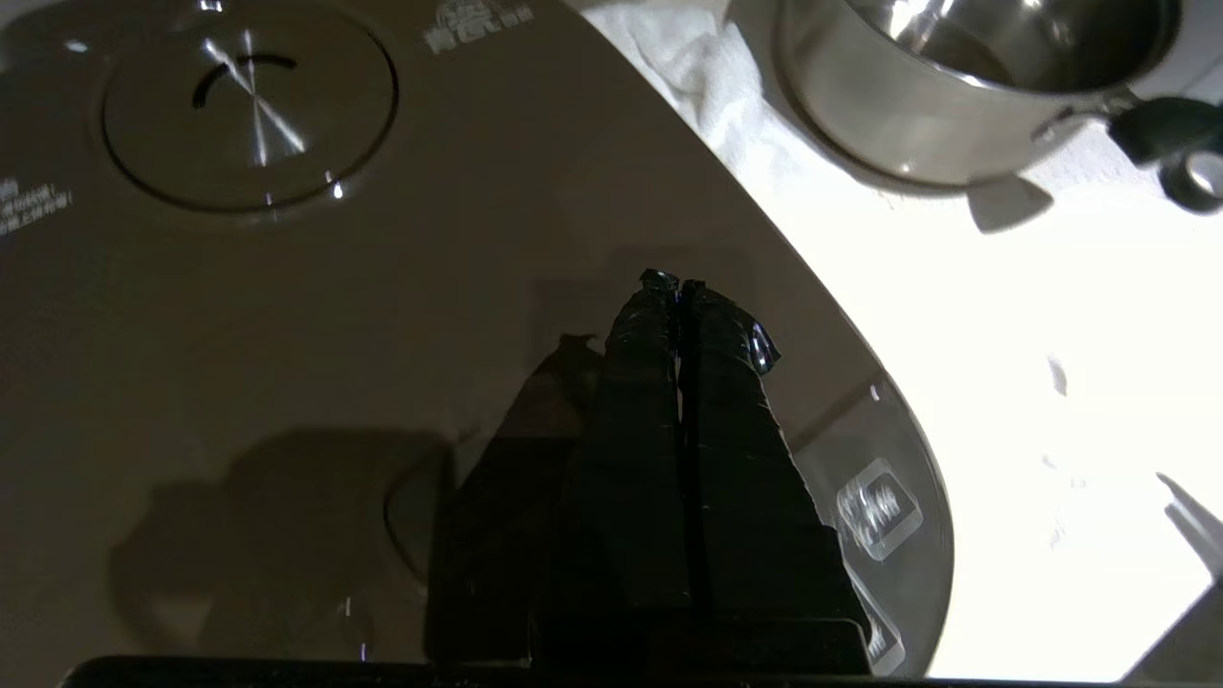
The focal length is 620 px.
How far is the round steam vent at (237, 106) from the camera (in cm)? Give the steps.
True span ≈ 9.1 cm
Endpoints: (102, 103), (394, 111)
Span in the image = √((394 - 102)² + (111 - 103)²) = 292 px
Depth = focal length · true span / span in the image = 620 · 9.1 / 292 = 19.3 cm
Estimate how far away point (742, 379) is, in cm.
10.5
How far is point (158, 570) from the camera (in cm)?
15.3
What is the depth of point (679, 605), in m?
0.07
